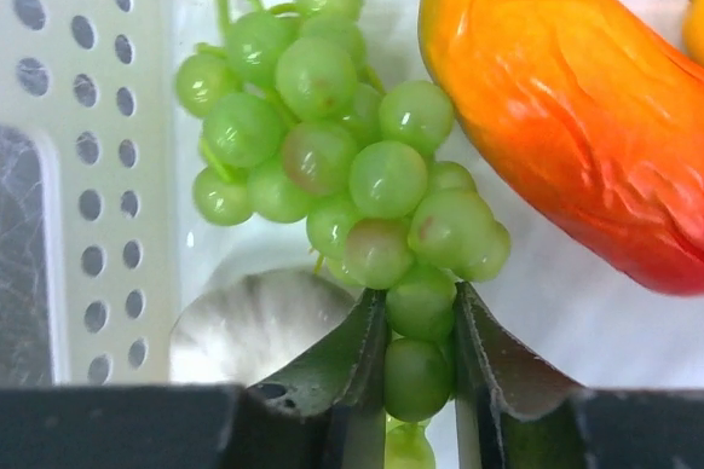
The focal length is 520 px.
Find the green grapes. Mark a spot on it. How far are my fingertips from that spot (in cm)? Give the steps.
Where the fingertips would meet: at (422, 291), depth ≈ 15.0 cm
Green grapes: at (334, 140), depth ≈ 12.7 cm
Ahead = object depth - fingertip depth = 12.7 - 15.0 = -2.3 cm
Right of the fingertips ≈ -2.1 cm
Down from the fingertips ≈ -3.9 cm
Straight-line distance = √(ahead² + right² + down²) = √((-2.3)² + (-2.1)² + (-3.9)²) = 5.0 cm
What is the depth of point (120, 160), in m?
0.146
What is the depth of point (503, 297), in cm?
16.8
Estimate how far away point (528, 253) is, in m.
0.167
